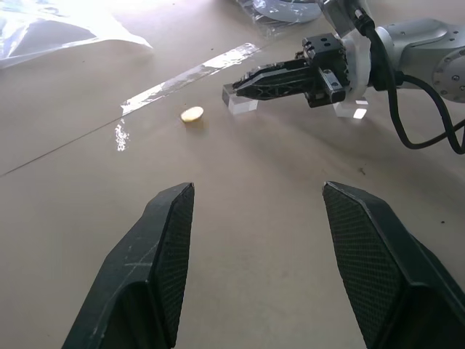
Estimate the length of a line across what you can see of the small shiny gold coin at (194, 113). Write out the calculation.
Real size ≈ 2.4 cm
Edge pixels: (181, 118), (203, 111)
Size in the image = √((203 - 181)² + (118 - 111)²) = 23 px
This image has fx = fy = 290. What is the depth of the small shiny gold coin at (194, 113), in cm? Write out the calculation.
Depth = focal length · real size / size in the image = 290 · 2.4 / 23 = 30.3 cm
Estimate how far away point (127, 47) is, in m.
0.358
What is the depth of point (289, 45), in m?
0.400
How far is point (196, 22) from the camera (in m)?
0.415
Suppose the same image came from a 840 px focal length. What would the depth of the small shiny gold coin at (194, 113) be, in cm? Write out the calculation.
Depth = focal length · real size / size in the image = 840 · 2.4 / 23 = 87.7 cm
